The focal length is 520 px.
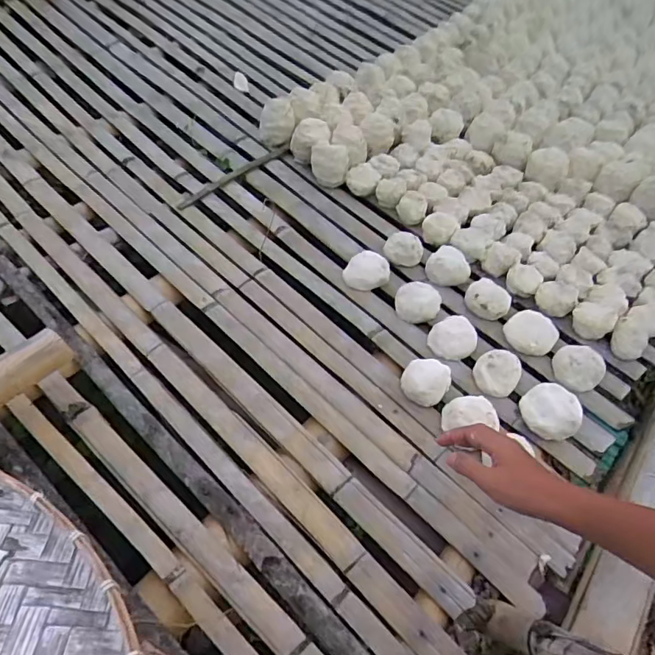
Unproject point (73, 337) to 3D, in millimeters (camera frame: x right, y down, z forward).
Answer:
(-419, 16, 861)

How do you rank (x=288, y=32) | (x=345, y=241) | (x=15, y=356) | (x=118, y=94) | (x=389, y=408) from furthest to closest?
1. (x=288, y=32)
2. (x=118, y=94)
3. (x=345, y=241)
4. (x=389, y=408)
5. (x=15, y=356)

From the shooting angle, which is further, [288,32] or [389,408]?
[288,32]

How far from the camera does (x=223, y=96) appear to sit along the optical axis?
4.238ft

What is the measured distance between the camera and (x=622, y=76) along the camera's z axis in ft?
4.59

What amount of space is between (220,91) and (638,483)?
121.9cm

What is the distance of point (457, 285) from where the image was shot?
3.198 ft

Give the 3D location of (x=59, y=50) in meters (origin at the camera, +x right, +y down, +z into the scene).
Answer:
(-0.684, -0.707, 1.327)

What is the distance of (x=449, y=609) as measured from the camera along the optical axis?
0.66 m

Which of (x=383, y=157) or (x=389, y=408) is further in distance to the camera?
(x=383, y=157)

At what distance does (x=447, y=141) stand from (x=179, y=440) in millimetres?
874

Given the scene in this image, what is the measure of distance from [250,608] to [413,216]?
76.3 cm

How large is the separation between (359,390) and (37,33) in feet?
4.28

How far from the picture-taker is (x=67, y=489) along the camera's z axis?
0.70 meters

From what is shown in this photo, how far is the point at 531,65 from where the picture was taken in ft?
4.50

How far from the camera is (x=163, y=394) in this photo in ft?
2.65

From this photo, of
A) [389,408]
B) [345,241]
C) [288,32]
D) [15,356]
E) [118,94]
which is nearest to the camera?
[15,356]

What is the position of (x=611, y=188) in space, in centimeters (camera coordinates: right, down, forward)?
(60.2, -29.5, 110.5)

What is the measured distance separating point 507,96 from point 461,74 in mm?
129

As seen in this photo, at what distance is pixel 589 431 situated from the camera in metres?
0.80

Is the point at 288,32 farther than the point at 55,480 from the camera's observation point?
Yes

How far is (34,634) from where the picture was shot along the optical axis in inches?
17.35

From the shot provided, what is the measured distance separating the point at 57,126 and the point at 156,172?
0.938 ft
